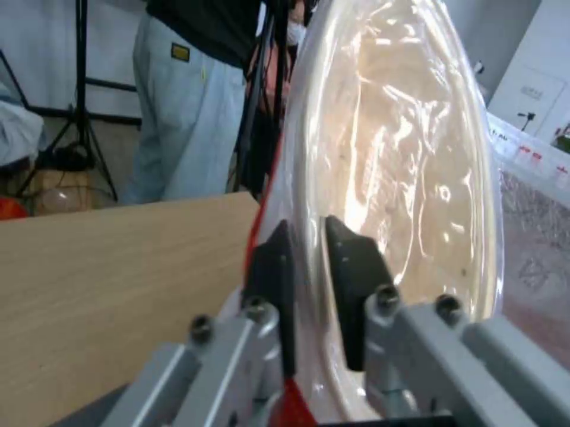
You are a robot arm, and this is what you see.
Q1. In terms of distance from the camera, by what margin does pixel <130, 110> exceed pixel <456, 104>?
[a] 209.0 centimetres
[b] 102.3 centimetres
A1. a

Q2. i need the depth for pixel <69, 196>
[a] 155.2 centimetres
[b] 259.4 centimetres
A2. a

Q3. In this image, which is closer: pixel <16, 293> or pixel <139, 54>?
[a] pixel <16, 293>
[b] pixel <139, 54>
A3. a

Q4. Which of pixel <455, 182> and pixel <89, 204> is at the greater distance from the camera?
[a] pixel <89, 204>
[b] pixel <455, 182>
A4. a

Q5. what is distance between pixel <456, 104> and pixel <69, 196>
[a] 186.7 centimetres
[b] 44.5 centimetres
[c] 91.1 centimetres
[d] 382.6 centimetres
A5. a

